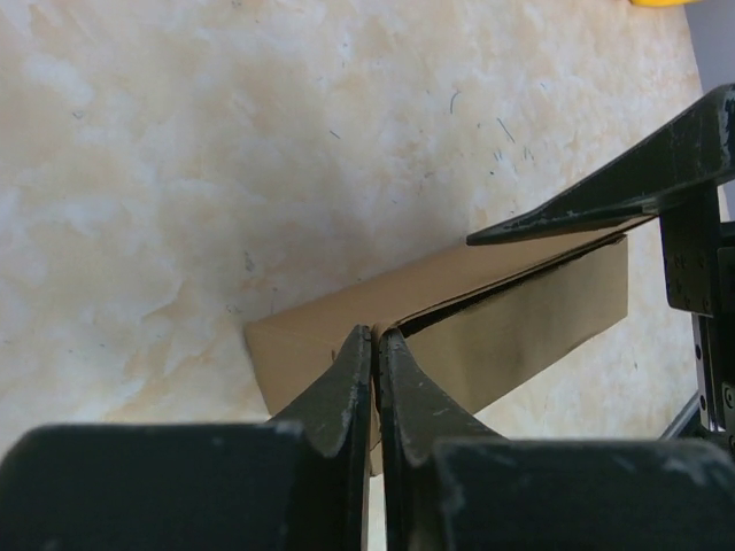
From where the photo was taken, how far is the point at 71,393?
0.685ft

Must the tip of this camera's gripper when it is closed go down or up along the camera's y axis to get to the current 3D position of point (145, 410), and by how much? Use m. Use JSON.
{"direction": "down", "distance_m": 0.042}

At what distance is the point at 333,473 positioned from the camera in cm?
4.4

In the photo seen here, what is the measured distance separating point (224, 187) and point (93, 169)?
0.058 metres

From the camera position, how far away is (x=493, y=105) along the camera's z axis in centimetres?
36.6

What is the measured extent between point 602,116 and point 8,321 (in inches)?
18.49

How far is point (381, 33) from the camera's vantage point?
31.0 cm

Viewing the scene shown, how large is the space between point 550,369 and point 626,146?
239mm

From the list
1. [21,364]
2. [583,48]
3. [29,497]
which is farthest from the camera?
[583,48]

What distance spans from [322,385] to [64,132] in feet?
0.606

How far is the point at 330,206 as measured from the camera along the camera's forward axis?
0.929ft

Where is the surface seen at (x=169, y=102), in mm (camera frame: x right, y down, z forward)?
(-94, -82, 236)

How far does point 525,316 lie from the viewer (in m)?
0.219

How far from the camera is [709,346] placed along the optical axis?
184 mm

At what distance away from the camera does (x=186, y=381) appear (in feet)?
0.772

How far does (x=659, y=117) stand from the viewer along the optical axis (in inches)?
20.19

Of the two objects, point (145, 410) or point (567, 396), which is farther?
point (567, 396)

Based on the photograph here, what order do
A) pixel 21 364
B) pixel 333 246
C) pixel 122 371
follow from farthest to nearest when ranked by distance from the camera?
pixel 333 246 → pixel 122 371 → pixel 21 364

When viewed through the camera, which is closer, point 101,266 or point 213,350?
point 101,266

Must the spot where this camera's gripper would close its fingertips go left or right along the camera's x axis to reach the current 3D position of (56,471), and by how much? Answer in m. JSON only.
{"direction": "left", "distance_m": 0.023}

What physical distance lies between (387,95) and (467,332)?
0.180 metres

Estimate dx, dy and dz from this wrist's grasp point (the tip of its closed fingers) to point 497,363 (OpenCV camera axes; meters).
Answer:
(0.053, 0.018, 0.061)

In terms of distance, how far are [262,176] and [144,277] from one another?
78 millimetres

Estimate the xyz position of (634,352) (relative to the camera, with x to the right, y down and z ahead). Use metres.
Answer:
(0.253, 0.073, 0.463)

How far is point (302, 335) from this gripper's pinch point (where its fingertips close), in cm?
6.3

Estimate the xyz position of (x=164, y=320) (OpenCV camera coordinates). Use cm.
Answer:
(-9.4, 2.1, 23.1)

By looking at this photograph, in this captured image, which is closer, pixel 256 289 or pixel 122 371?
pixel 122 371
